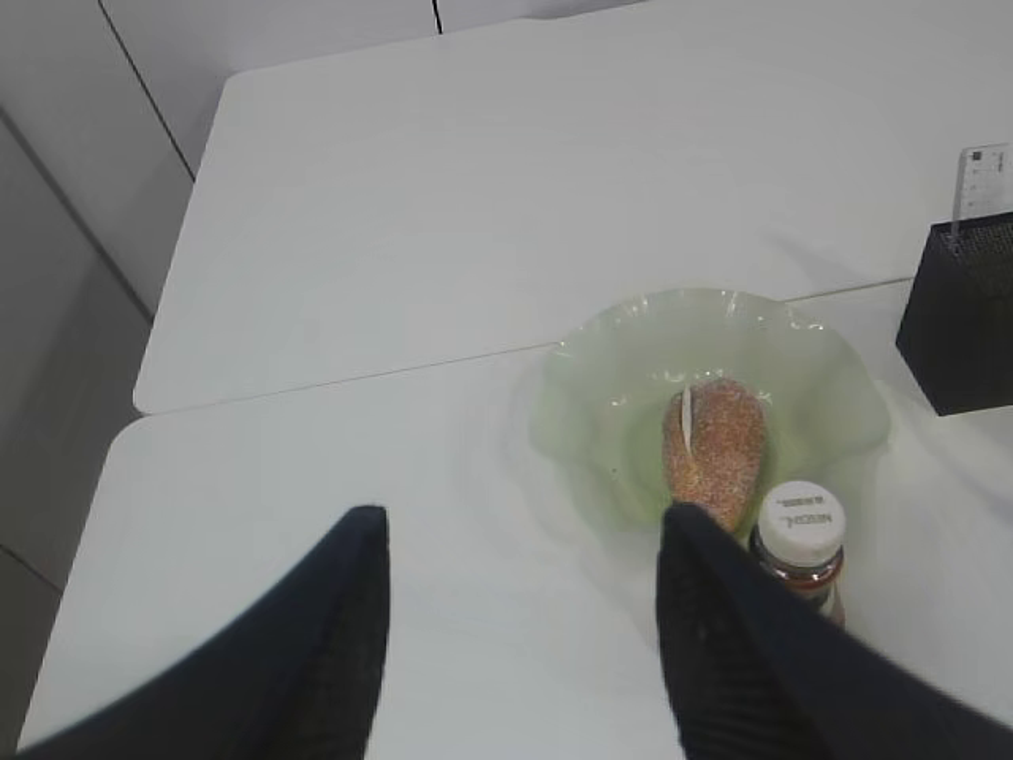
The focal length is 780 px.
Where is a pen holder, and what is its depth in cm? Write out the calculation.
Pixel: (955, 336)
Opposite edges: (954, 235), (954, 412)
Apparent size = 412 - 235 = 177 px
Real size ≈ 11.8 cm
Depth = focal length * real size / apparent size = 780 * 11.8 / 177 = 52.0 cm
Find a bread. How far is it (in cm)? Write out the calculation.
Pixel: (713, 475)
Opposite edges: (663, 455), (762, 455)
Apparent size = 762 - 663 = 99 px
Real size ≈ 5.7 cm
Depth = focal length * real size / apparent size = 780 * 5.7 / 99 = 44.9 cm
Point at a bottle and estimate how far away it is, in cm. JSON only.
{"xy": [796, 539], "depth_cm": 30.7}
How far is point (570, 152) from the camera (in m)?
0.813
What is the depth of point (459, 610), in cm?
48.2
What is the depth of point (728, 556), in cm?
9.9
